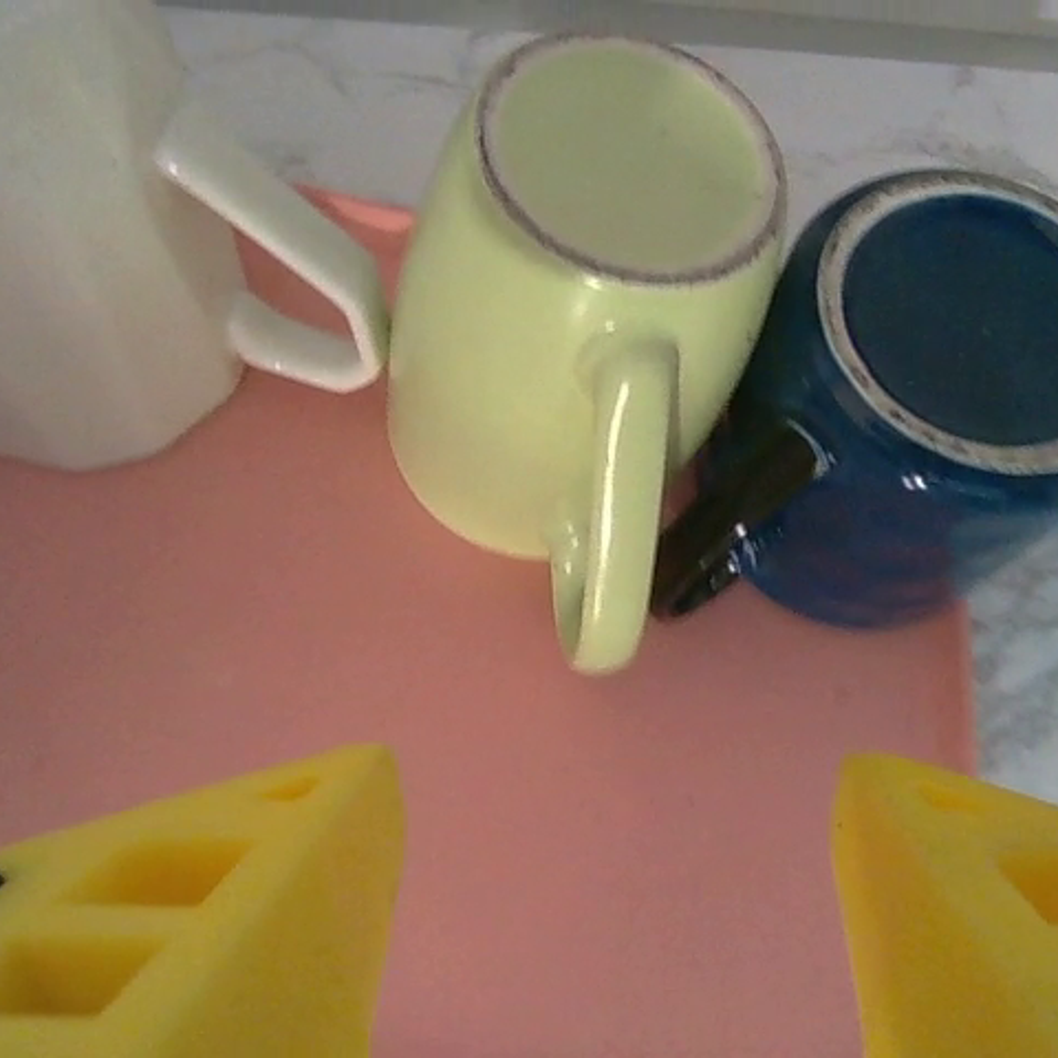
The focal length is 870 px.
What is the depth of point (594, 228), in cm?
14.2
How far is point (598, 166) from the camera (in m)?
0.15
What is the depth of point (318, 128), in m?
0.27
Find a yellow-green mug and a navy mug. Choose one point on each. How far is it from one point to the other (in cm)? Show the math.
Yellow-green mug: at (571, 287), depth ≈ 14.1 cm
Navy mug: at (968, 397), depth ≈ 16.6 cm
Offset across the image ≈ 7.7 cm
Depth offset = 16.6 - 14.1 = 2.5 cm
Distance = √(offset across the image² + depth offset²) = √(7.7² + 2.5²) = 8.1 cm
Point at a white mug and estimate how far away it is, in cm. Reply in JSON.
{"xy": [42, 243], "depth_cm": 14.7}
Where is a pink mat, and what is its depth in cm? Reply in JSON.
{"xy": [349, 640], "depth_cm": 21.0}
